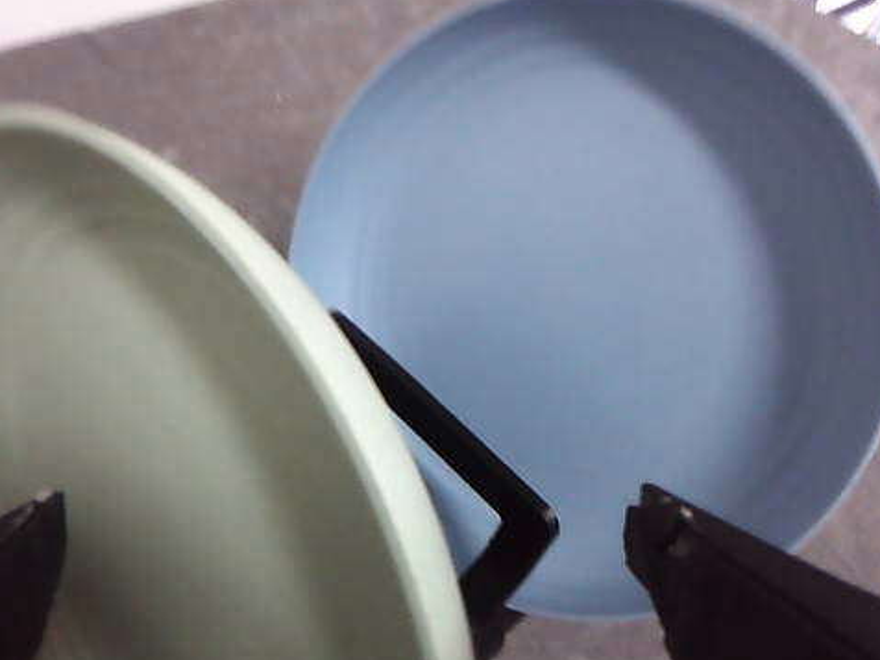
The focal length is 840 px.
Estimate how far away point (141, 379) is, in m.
0.20
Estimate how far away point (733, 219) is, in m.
0.25
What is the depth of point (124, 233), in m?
0.19
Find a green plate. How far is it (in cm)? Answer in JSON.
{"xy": [117, 455], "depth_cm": 21.4}
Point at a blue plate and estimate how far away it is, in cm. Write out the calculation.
Position in the image: (618, 272)
Opposite edges: (458, 15), (796, 545)
Size in pixels = sqrt((796 - 458)^2 + (545 - 15)^2) = 629 px
Real size ≈ 19.4 cm
Distance from the camera = focal length * real size / size in pixels = 840 * 19.4 / 629 = 25.9 cm
